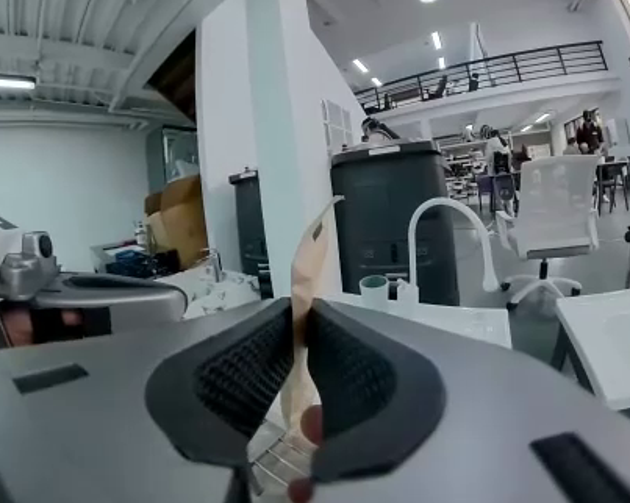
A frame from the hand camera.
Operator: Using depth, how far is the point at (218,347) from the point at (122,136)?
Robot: It's about 446 centimetres.
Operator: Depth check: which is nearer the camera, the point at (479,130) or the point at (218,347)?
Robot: Should be the point at (218,347).
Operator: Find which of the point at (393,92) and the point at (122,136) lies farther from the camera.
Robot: The point at (393,92) sits farther back.
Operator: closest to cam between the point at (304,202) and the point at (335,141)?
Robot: Going with the point at (304,202).
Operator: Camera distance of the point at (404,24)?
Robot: It's roughly 370 centimetres from the lens.
